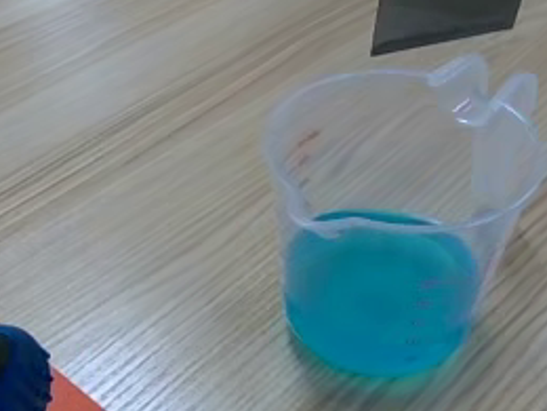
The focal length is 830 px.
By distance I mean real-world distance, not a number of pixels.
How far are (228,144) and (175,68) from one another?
0.081 m

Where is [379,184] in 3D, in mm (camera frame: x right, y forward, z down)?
(43, 344, -8)

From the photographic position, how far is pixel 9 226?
0.378m

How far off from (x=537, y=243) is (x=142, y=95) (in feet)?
0.733

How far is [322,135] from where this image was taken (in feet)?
1.053

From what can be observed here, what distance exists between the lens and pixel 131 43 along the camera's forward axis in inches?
19.98

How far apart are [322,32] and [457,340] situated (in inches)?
10.35

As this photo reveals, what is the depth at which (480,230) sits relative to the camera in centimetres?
26.0

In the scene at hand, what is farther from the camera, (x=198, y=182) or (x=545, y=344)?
(x=198, y=182)

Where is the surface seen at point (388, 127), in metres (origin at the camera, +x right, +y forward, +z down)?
(0.044, 0.328, -0.029)

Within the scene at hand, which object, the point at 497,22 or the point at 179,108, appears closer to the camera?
the point at 497,22

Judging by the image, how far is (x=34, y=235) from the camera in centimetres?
37.3

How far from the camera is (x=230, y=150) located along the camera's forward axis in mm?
425

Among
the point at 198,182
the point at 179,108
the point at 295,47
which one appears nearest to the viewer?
the point at 198,182

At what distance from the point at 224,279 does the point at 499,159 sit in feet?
0.401

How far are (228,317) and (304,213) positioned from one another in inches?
3.18

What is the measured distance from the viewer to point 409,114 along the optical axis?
1.064 ft

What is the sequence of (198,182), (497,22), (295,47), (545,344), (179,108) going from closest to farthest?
(497,22) < (545,344) < (198,182) < (179,108) < (295,47)

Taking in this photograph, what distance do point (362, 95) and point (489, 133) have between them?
4.8 centimetres

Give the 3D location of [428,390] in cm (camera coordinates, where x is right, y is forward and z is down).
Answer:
(5.8, 30.7, 7.0)

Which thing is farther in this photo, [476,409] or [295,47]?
[295,47]

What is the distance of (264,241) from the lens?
0.372 m

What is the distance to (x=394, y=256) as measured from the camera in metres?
0.267
